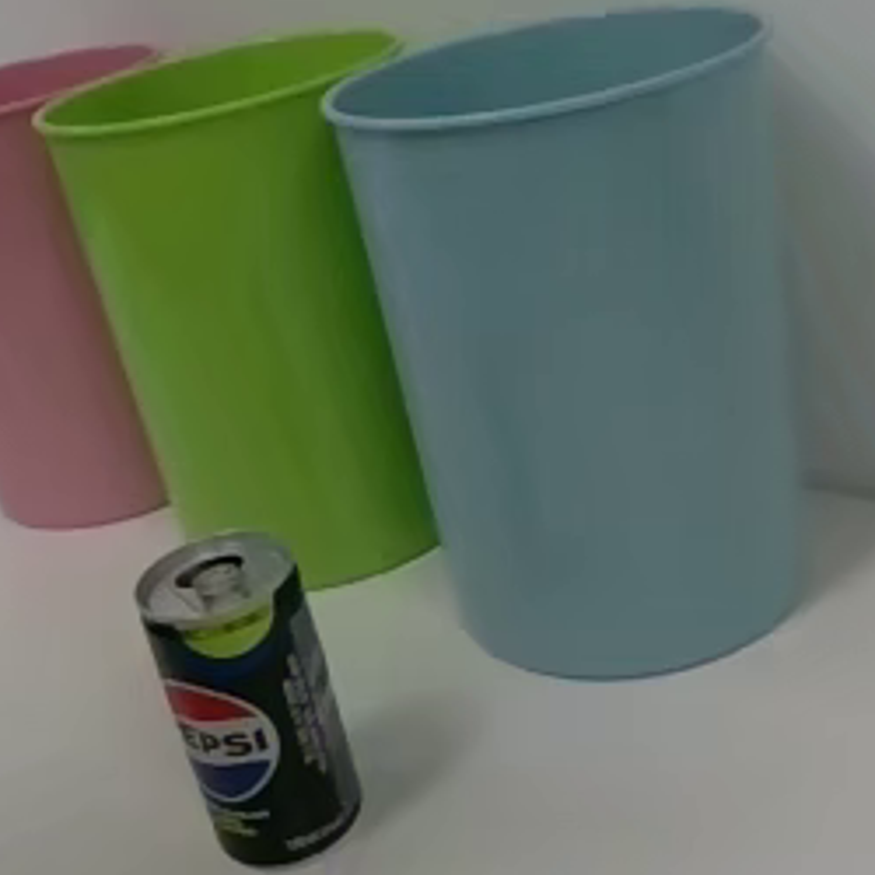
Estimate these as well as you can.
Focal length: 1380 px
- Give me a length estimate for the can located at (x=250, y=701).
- The longest visible dimension of the can located at (x=250, y=701) is 11.4 cm.
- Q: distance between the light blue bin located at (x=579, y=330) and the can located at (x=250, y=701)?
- A straight line from the light blue bin located at (x=579, y=330) to the can located at (x=250, y=701) would be 16.3 cm long.
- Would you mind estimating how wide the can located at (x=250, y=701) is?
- The can located at (x=250, y=701) has a width of 5.0 cm.
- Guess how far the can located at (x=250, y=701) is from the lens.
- In this image, the depth of the can located at (x=250, y=701) is roughly 43.4 cm.
